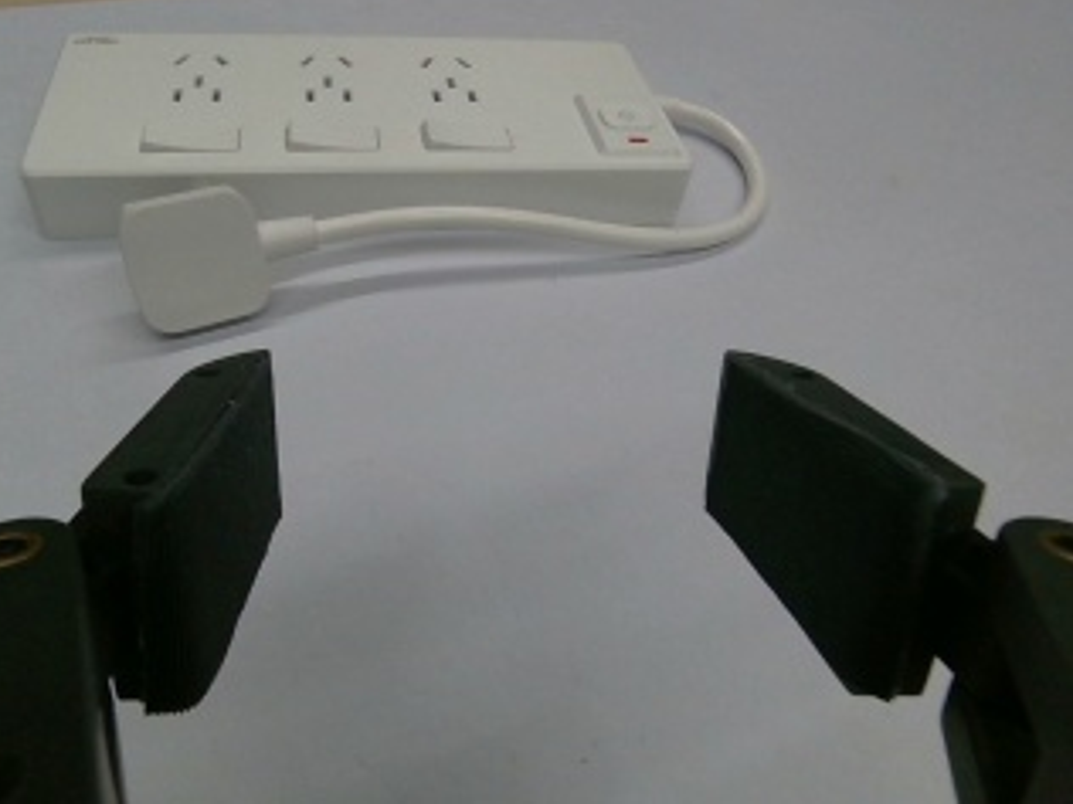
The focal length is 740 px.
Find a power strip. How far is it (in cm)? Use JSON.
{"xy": [341, 127], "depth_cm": 23.9}
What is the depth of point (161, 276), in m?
0.197
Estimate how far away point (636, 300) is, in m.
0.238
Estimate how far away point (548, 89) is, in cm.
26.8
